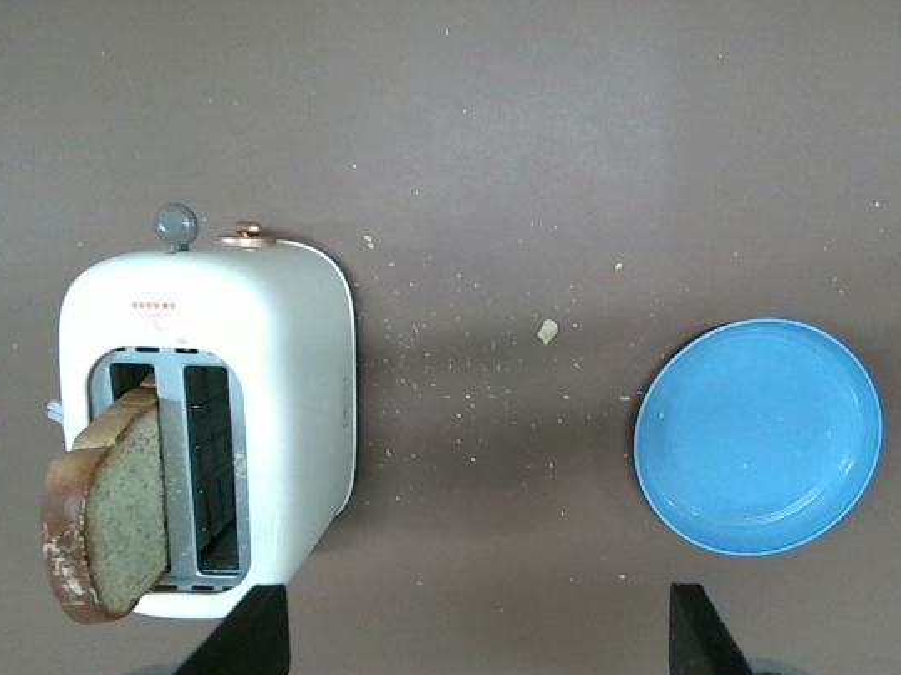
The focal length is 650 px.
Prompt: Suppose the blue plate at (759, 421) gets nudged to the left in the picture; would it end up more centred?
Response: yes

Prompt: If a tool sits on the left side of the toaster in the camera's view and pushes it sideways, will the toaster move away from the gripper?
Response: no

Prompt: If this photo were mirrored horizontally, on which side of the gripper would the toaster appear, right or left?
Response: right

